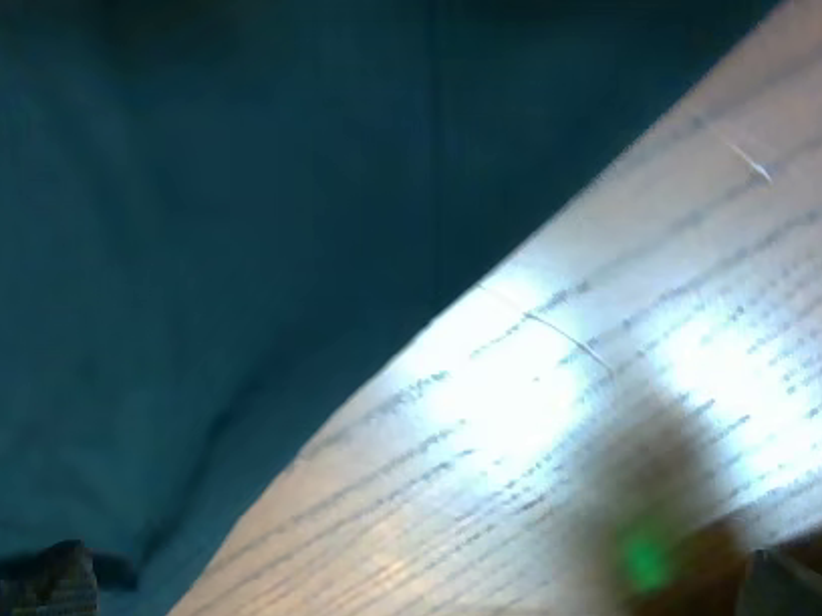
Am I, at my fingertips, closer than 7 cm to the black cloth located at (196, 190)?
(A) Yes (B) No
(B)
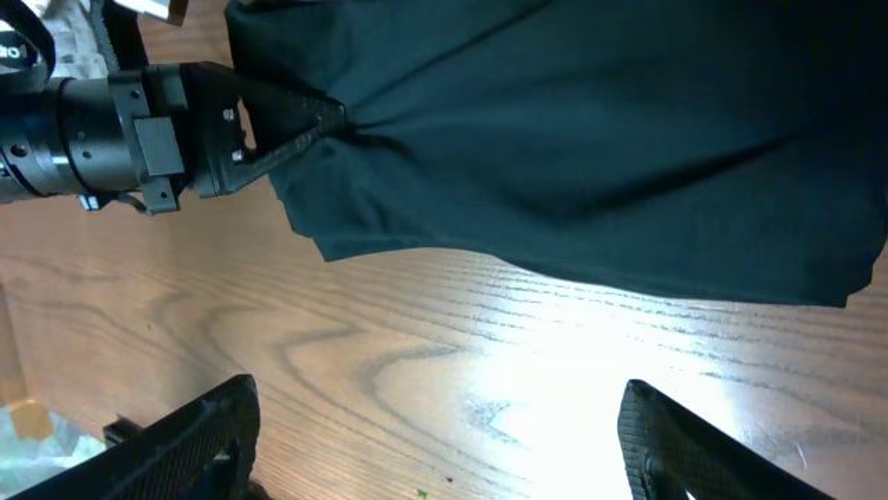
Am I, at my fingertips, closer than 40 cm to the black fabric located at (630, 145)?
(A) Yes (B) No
(A)
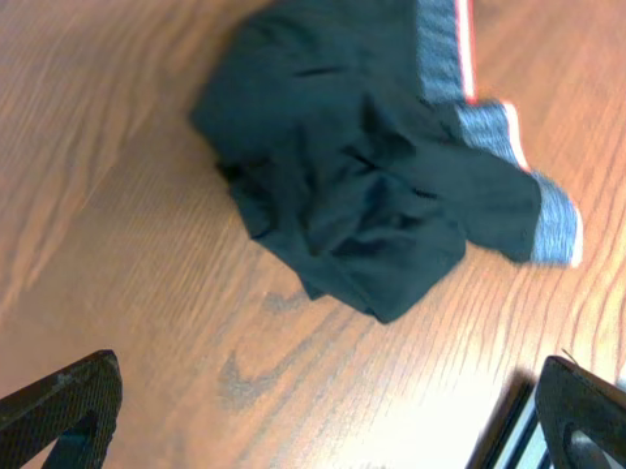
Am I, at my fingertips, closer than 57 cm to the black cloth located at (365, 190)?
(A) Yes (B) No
(A)
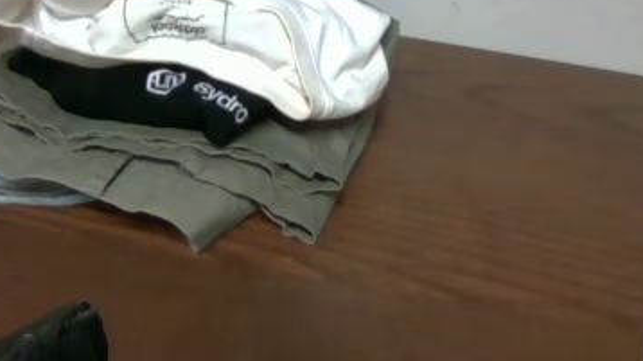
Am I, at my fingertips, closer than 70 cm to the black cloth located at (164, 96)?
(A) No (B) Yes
(B)
